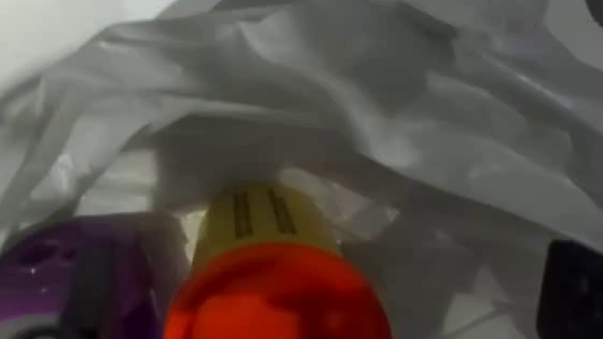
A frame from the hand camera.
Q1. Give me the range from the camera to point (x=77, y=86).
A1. Around 5 inches.

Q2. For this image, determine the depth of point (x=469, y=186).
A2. Around 6 inches.

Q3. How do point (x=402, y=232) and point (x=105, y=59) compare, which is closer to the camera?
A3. Point (x=105, y=59).

